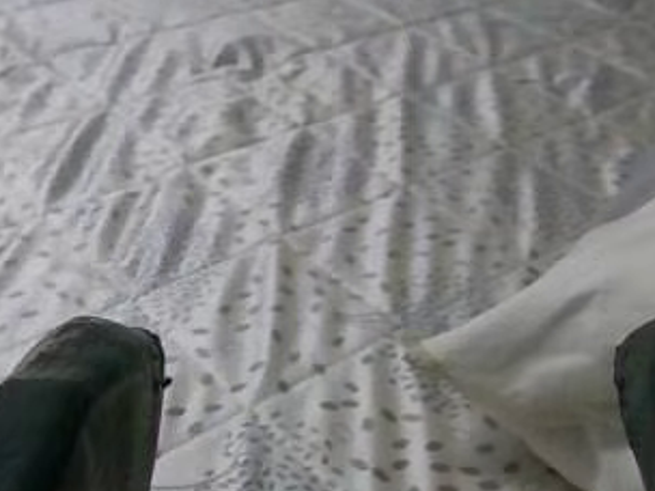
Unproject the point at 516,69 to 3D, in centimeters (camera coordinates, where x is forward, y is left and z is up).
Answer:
(70.6, -15.1, 13.9)

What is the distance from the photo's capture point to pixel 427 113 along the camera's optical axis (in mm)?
637

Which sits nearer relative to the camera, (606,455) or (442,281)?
(606,455)

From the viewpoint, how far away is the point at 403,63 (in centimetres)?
70.1

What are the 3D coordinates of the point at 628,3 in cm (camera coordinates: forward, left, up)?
(83.6, -28.4, 22.8)

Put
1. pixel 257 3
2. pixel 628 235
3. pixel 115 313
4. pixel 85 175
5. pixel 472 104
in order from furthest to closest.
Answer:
pixel 257 3 > pixel 472 104 > pixel 85 175 > pixel 115 313 > pixel 628 235

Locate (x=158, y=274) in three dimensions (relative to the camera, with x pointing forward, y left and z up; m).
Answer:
(0.471, 0.091, -0.016)

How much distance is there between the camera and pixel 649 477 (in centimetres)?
9.8

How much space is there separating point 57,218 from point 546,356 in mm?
304

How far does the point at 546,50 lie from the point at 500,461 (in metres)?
0.453

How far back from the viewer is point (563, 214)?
21.33 inches

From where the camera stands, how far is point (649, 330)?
0.102 metres

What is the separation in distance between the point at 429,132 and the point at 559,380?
314 mm

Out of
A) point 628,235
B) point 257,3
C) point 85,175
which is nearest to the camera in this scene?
point 628,235

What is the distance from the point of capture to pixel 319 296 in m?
0.463

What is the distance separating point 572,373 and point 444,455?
0.080 m

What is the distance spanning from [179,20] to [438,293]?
15.49 inches

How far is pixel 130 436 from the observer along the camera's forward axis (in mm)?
89

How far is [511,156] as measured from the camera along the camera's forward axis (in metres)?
0.596

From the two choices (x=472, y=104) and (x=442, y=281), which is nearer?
(x=442, y=281)

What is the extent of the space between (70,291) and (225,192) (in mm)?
123

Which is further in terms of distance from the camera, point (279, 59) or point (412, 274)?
point (279, 59)

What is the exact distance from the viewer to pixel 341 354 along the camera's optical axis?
1.404 feet
